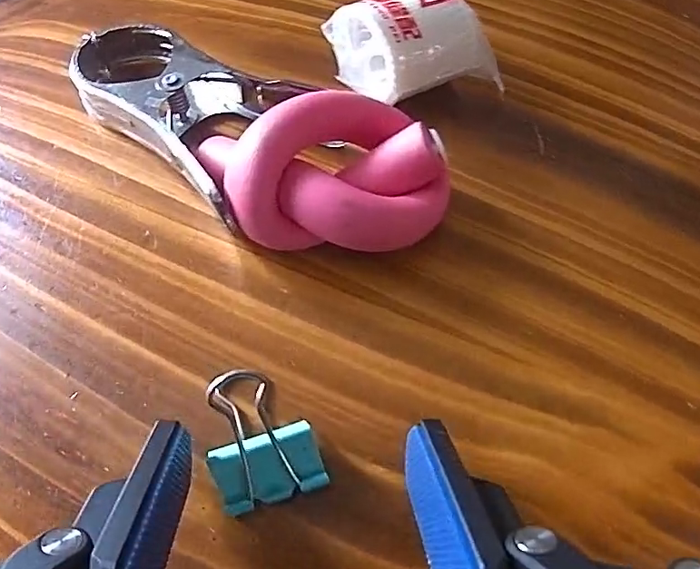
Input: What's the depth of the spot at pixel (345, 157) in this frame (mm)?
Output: approximately 169 millimeters
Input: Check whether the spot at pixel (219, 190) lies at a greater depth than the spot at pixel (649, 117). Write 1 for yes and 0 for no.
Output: 0
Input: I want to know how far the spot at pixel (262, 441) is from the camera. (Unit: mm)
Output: approximately 122 millimeters
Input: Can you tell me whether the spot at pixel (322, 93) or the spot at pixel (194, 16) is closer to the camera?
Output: the spot at pixel (322, 93)
